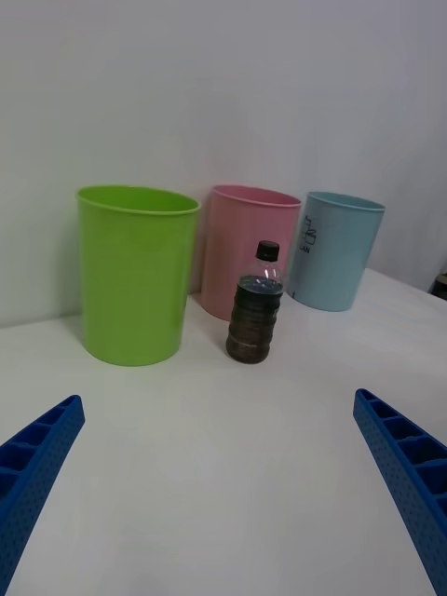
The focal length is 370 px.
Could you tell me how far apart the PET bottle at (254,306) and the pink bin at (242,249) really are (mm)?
126 millimeters or so.
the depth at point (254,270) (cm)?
Its depth is about 48.3 centimeters.
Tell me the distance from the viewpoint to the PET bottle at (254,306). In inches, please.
It's roughly 19.0 inches from the lens.
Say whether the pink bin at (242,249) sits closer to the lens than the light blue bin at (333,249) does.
Yes.
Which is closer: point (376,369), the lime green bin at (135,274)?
The nearer one is the lime green bin at (135,274).
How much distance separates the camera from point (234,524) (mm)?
That's 311 millimeters.
